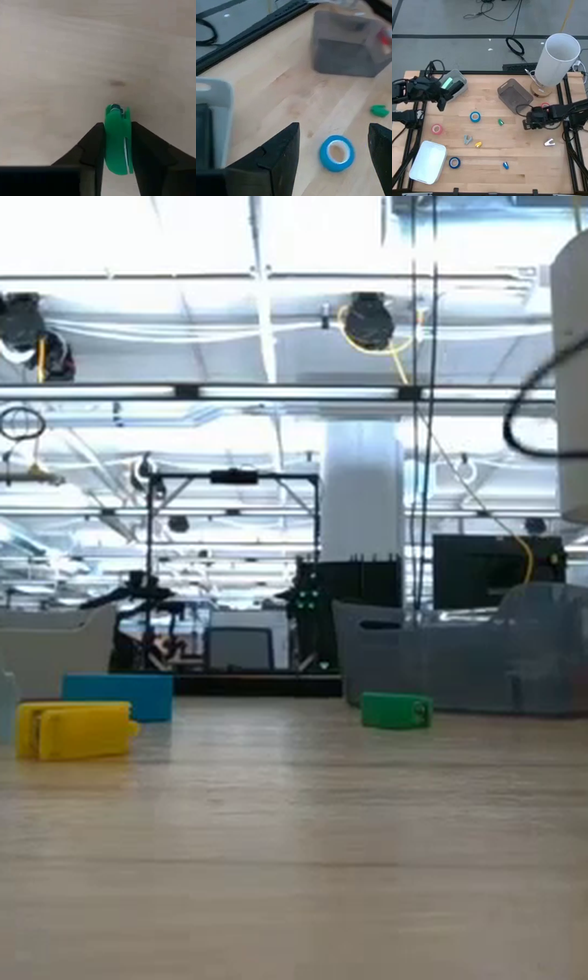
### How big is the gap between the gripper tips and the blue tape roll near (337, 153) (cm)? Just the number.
27.1

